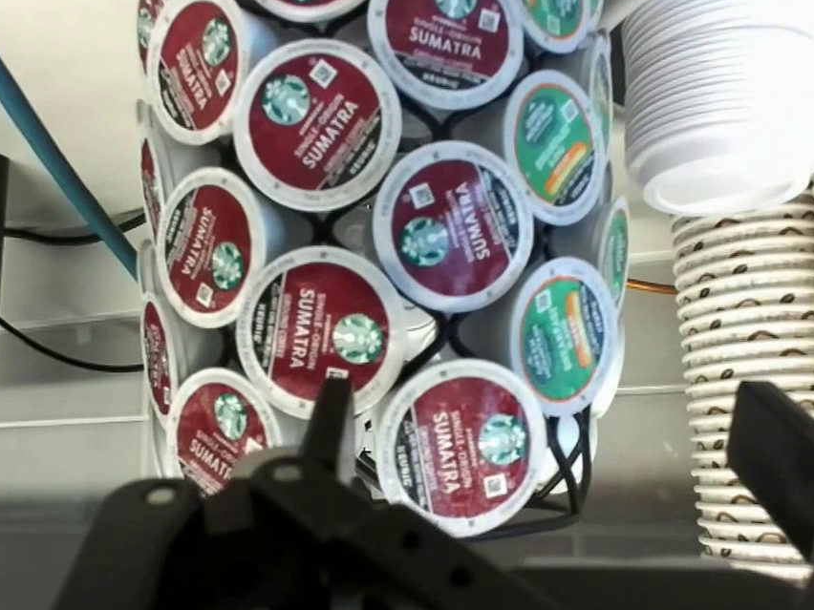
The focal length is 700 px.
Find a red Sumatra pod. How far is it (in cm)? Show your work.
Pixel: (464, 449)
Edges: (388, 402), (537, 482)
Span in the image = sqrt((537 - 388)^2 + (482 - 402)^2) = 169 px
True span ≈ 4.9 cm
Depth = focal length * true span / span in the image = 700 * 4.9 / 169 = 20.3 cm
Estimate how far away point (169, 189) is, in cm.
23.6
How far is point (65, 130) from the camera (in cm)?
52.5
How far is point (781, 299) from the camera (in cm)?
37.4
